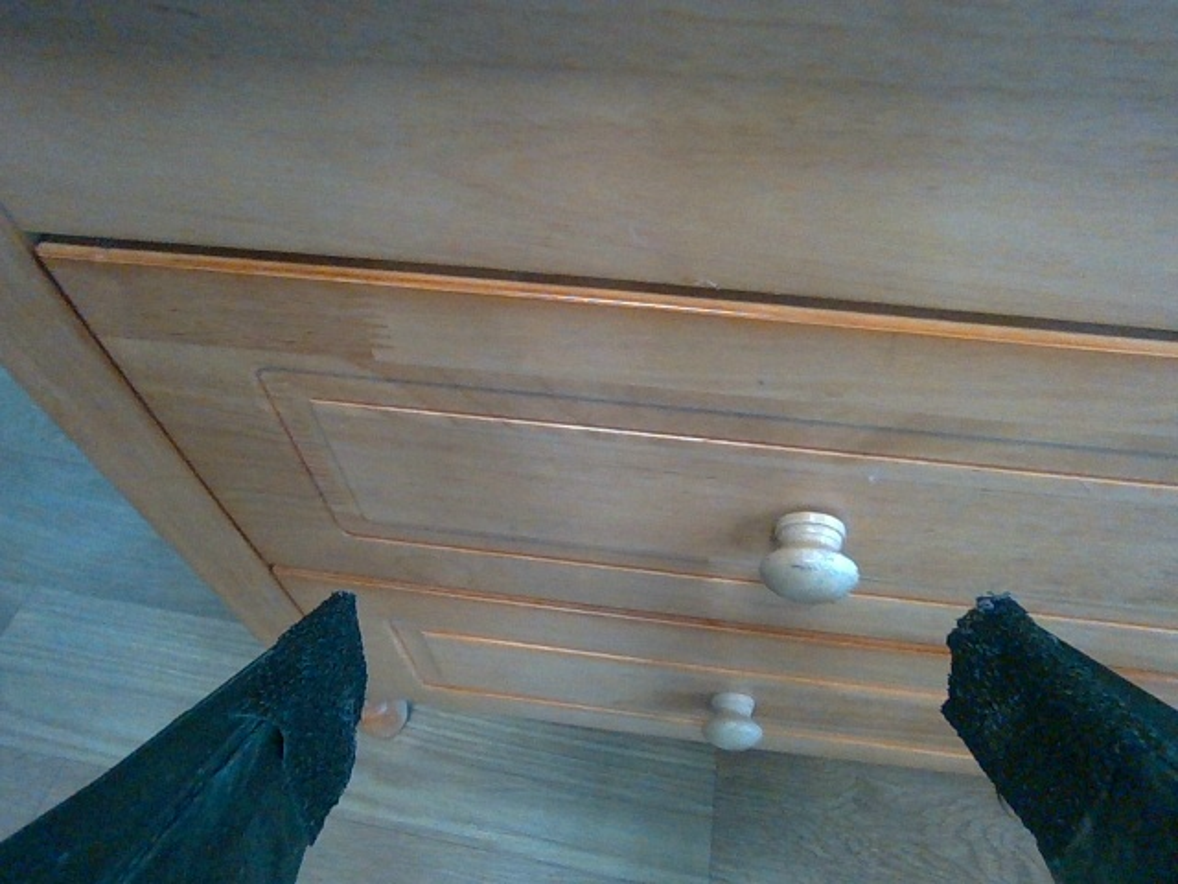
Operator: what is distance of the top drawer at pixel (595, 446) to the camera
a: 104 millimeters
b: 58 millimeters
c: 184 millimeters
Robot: c
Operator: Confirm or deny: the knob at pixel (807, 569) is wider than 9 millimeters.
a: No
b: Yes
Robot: b
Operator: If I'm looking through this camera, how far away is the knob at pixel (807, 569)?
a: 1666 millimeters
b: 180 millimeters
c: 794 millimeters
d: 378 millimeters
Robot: b
